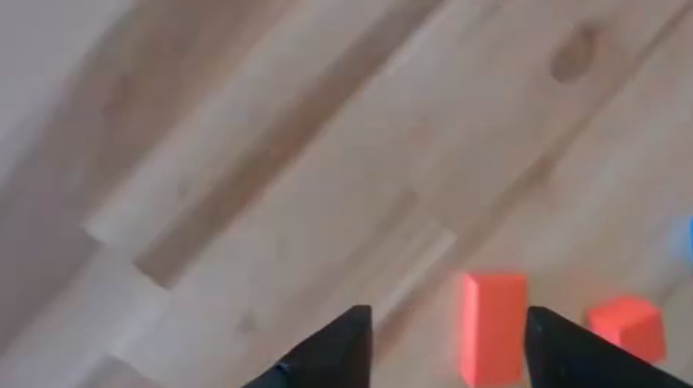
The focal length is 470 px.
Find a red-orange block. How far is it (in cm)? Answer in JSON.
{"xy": [492, 318], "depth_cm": 24.8}
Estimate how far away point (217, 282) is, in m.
0.218
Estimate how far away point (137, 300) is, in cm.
21.0
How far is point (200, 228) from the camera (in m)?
0.211
